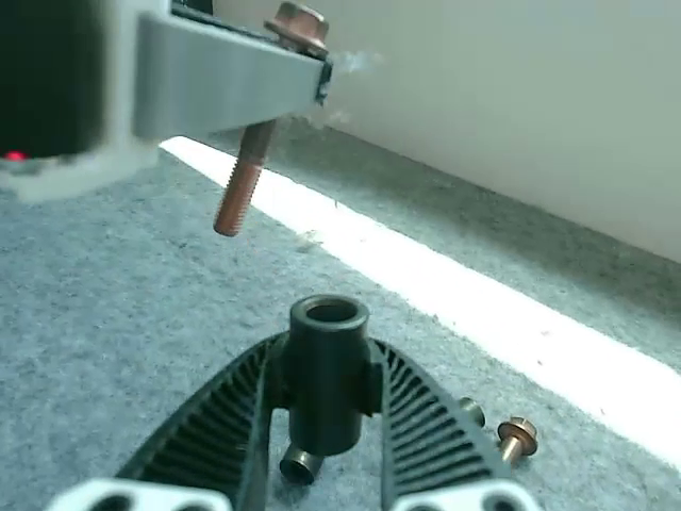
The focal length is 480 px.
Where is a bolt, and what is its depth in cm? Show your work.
Pixel: (516, 431)
Opposite edges: (501, 442), (536, 437)
Apparent size = √((536 − 501)² + (442 − 437)²) = 35 px
Real size ≈ 1.7 cm
Distance from the camera = focal length × real size / apparent size = 480 × 1.7 / 35 = 23.3 cm
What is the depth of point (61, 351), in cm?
27.8
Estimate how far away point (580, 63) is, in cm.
40.9
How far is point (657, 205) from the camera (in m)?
0.412
